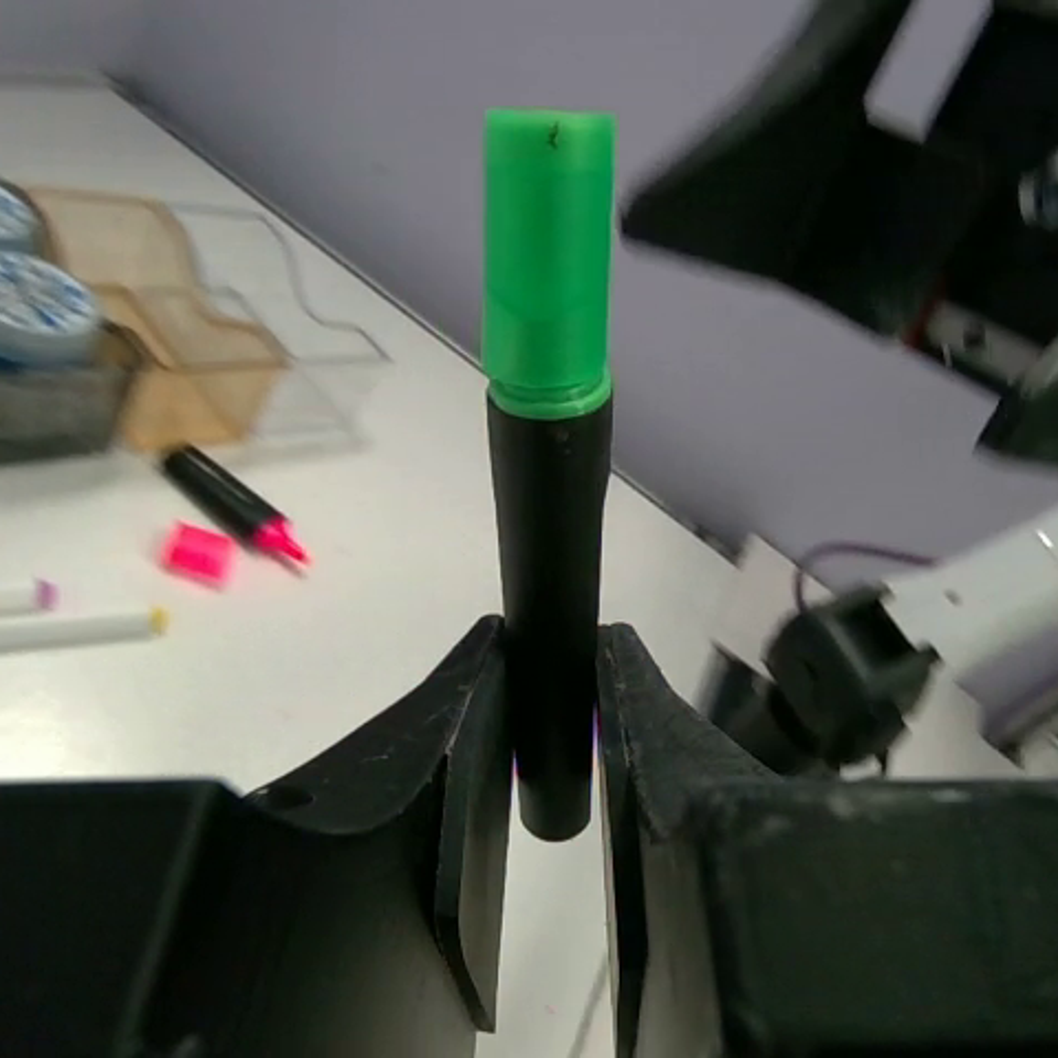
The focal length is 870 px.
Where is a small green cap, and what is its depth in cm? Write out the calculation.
Position in the image: (547, 155)
Endpoints: (545, 417), (550, 111)
Size in pixels = √((550 - 545)² + (417 - 111)²) = 306 px
Actual size ≈ 3.4 cm
Distance from the camera = focal length · actual size / size in pixels = 870 · 3.4 / 306 = 9.7 cm
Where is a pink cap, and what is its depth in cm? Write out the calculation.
Position in the image: (195, 552)
Endpoints: (165, 543), (230, 564)
Size in pixels = √((230 - 165)² + (564 - 543)²) = 68 px
Actual size ≈ 3.3 cm
Distance from the camera = focal length · actual size / size in pixels = 870 · 3.3 / 68 = 42.2 cm
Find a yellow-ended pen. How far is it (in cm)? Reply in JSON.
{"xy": [62, 629], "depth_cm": 37.3}
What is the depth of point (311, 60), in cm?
73.7
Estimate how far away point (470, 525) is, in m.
0.596
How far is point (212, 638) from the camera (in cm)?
42.0
